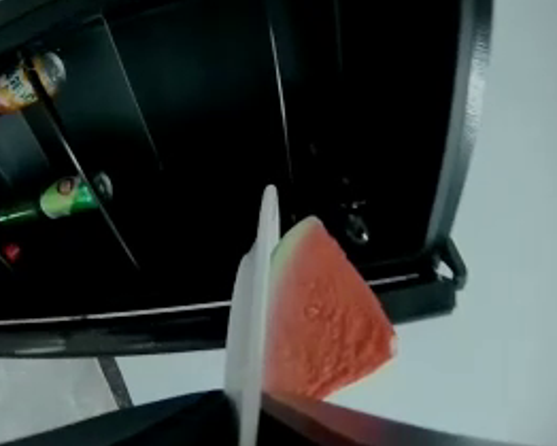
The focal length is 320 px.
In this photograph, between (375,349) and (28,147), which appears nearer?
(375,349)

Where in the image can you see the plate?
(251,313)

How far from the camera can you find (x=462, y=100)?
10.14 inches

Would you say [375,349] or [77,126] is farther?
[77,126]

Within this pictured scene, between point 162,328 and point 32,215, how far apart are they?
1.093 feet

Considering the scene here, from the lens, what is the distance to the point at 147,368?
1.169 metres

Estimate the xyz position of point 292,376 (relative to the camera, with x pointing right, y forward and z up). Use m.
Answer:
(0.007, 0.126, -0.064)

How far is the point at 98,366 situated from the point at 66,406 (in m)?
0.248

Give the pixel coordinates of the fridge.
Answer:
(196, 100)

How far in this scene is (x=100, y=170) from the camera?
507 mm

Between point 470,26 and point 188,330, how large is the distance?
409 mm

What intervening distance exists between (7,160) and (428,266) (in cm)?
70.2

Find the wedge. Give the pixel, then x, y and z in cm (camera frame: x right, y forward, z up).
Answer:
(322, 321), at (1.9, 13.5, -4.3)

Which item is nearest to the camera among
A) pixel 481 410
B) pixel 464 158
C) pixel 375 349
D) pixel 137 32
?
pixel 375 349

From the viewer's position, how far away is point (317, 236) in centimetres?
14.6

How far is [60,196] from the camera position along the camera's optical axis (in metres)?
0.446

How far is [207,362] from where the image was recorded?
1.152 m

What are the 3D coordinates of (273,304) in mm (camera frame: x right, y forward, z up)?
(-2, 131, -34)

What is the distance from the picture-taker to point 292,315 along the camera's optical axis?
132mm

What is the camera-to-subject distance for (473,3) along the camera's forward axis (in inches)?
8.09
